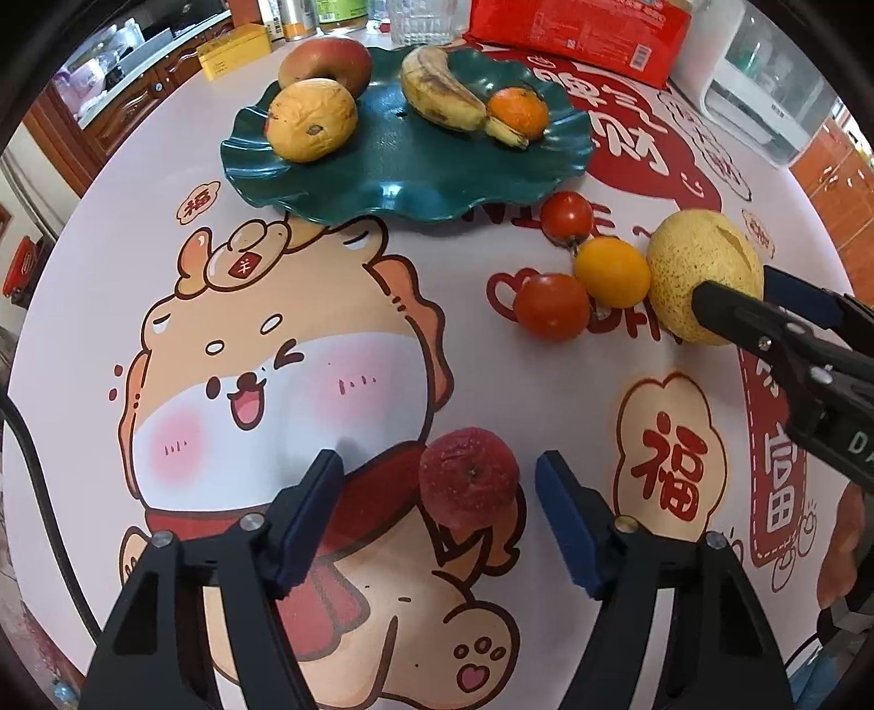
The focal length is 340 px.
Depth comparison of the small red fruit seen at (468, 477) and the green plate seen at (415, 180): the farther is the green plate.
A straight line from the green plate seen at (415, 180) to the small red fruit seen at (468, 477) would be 14.8 centimetres long.
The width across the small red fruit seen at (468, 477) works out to 3.2 centimetres.
